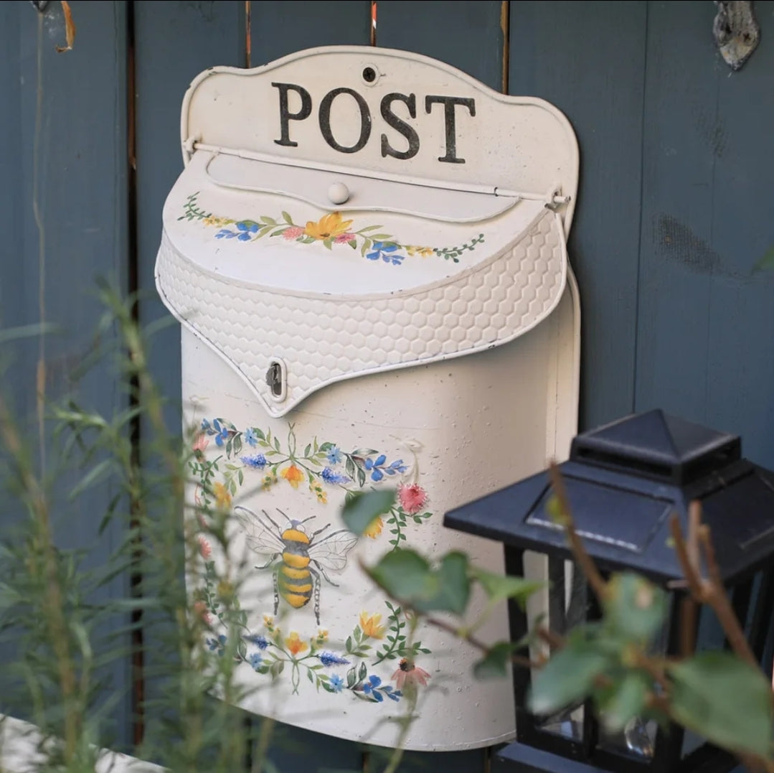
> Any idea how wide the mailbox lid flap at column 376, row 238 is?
about 22.7 cm
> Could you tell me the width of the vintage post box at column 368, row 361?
about 21.6 cm
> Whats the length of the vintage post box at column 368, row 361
about 38.1 cm
